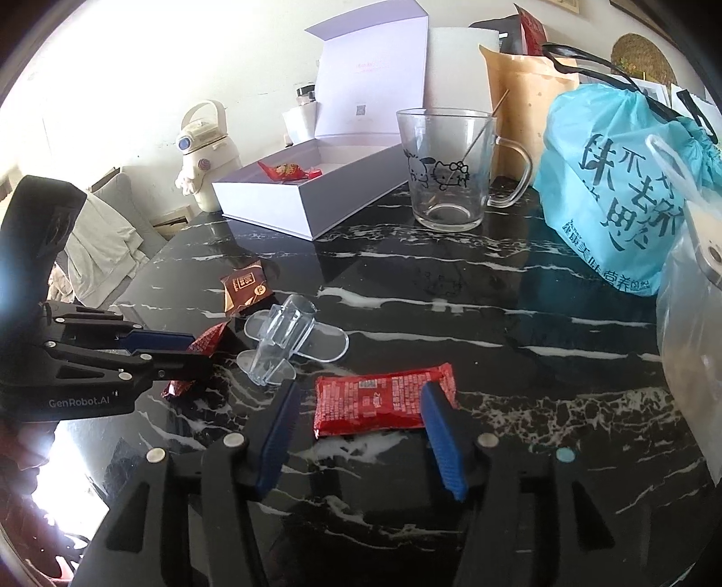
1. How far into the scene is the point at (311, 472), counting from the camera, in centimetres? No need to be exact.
That's 12 cm.
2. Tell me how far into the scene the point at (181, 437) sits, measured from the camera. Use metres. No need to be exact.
Maybe 0.13 m.
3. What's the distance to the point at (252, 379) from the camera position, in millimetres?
It's 157 mm away.
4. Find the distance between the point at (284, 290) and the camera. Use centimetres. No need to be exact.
22 cm.
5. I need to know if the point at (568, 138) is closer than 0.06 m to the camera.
nope
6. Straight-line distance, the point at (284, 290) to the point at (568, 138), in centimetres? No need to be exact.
Looks like 26 cm.
